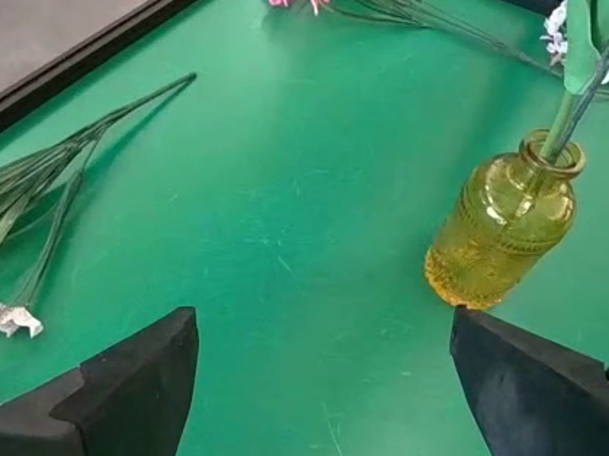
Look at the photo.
Input: Depth estimate for the spot at x=271, y=446, please. In cm, please.
Output: 25.8
Input: Distance from camera: which is greater, the spot at x=515, y=32 or the spot at x=131, y=96?
Output: spot at x=515, y=32
Input: Which is nearer to us in this shot, the spot at x=339, y=208 or the spot at x=449, y=48?
Output: spot at x=339, y=208
Input: Range to the spot at x=61, y=38 in cm?
Output: 180.0
Input: camera to the spot at x=159, y=344 distance pls
In cm, please.
Output: 8.2
Input: Distance from the spot at x=159, y=344 to the spot at x=339, y=208 in cm?
Output: 29.7
